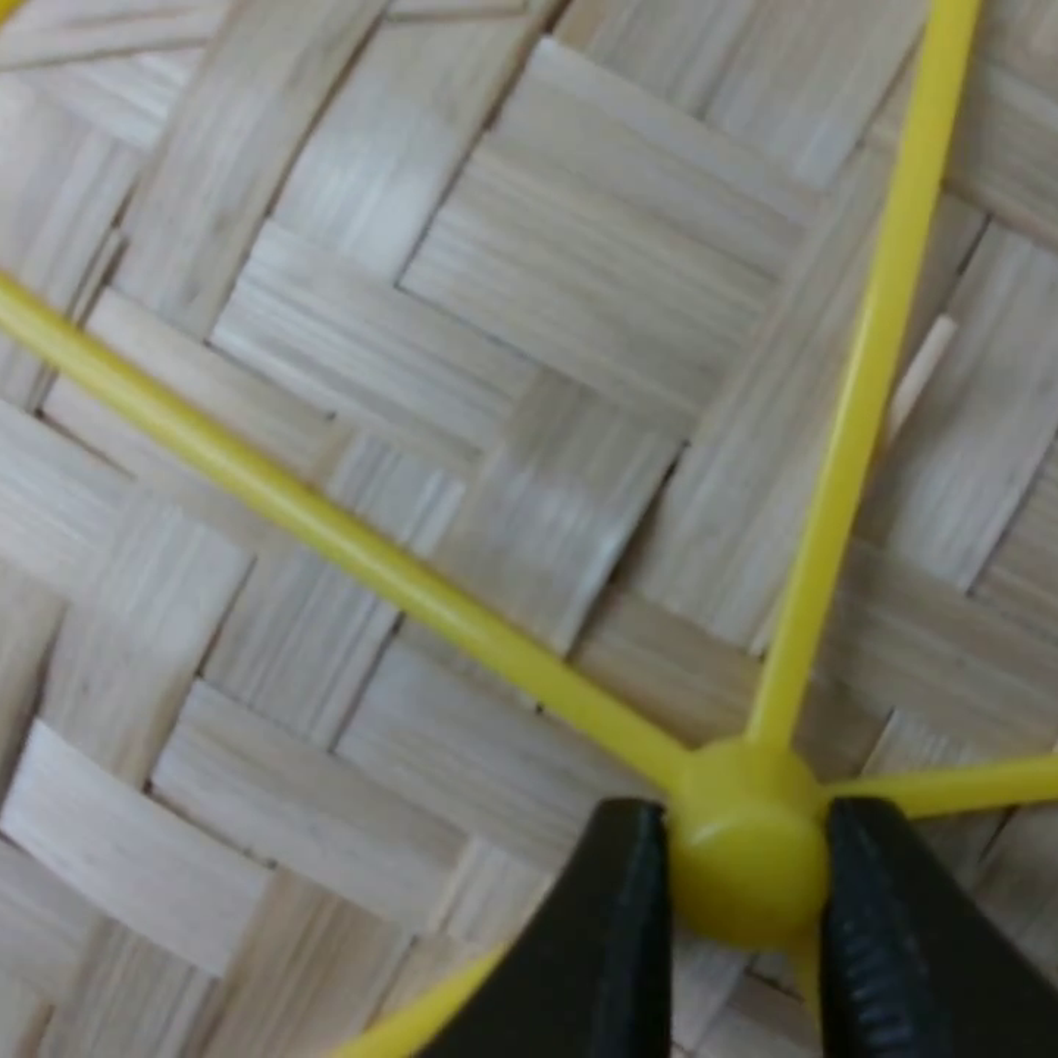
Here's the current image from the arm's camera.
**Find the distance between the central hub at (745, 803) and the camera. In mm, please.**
108mm

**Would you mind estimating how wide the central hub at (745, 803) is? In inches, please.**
0.5in

